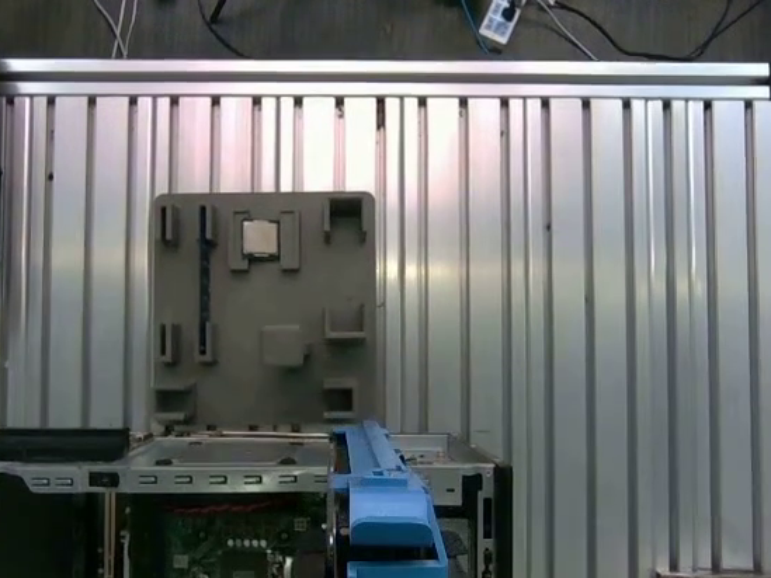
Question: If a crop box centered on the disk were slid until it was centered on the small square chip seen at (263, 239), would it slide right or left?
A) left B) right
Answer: A

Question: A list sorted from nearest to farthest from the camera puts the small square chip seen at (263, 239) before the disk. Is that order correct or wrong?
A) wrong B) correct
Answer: A

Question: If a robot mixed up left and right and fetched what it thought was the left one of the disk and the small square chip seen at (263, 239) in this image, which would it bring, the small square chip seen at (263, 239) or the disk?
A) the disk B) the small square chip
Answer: A

